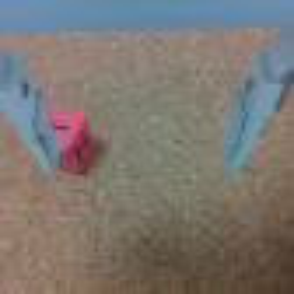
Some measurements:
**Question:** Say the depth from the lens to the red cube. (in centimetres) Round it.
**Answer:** 27 cm

